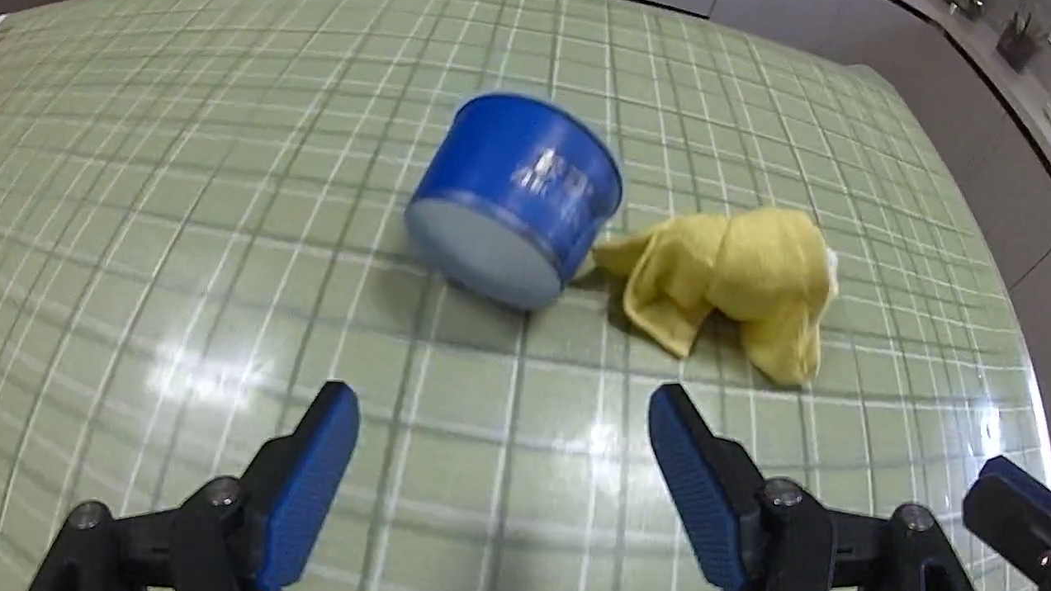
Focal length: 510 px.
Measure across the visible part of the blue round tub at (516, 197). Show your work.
Physical size ≈ 6.7 cm
Opposite edges: (434, 154), (593, 244)
Apparent size = sqrt((593 - 434)^2 + (244 - 154)^2) = 183 px
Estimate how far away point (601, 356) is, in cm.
21.0
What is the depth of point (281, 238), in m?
0.229
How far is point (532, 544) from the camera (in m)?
0.162
